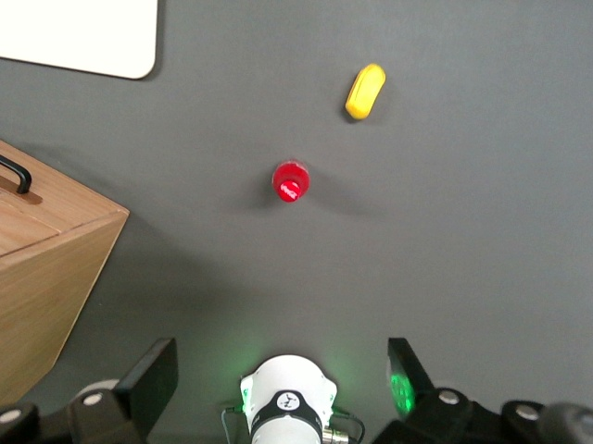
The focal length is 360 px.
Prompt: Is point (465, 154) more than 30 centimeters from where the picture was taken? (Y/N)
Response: Y

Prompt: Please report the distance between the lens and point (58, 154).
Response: 58.6 centimeters

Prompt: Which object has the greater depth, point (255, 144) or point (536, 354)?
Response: point (536, 354)

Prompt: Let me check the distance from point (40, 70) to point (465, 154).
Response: 70.0 centimeters

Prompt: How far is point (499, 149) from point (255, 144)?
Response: 41.4 centimeters

